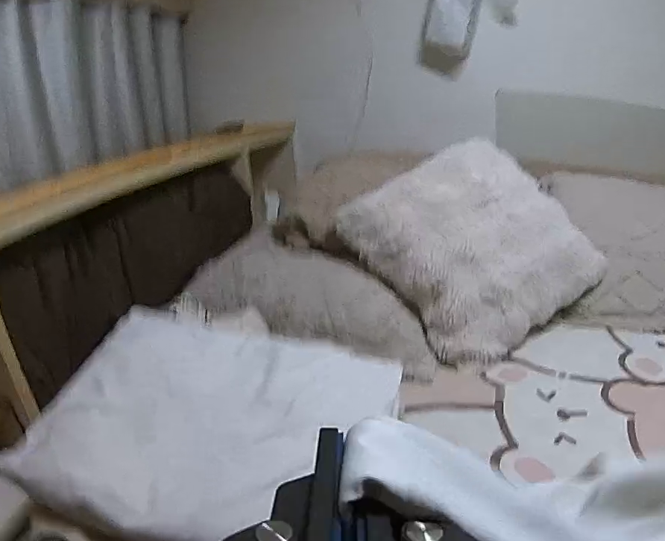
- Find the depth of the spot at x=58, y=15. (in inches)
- approximately 27.7 inches
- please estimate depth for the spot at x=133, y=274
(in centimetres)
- approximately 60.8 centimetres
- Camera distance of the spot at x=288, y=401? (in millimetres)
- approximately 325 millimetres
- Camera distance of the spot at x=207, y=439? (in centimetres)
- approximately 28.5 centimetres
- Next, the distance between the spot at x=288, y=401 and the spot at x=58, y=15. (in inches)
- approximately 35.6 inches
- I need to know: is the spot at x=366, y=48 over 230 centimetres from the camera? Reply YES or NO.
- NO
